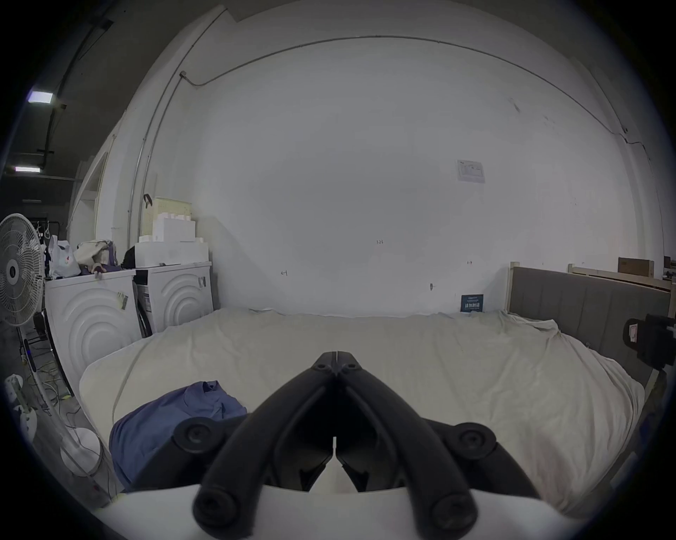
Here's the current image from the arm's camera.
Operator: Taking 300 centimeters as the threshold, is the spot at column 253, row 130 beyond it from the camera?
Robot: No
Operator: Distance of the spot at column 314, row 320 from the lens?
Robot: 110.3 centimeters
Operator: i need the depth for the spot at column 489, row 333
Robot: 72.7 centimeters
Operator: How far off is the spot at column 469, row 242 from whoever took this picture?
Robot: 111.7 centimeters
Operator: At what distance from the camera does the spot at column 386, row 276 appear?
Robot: 122.4 centimeters
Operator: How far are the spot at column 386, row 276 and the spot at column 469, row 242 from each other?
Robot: 61.0 centimeters
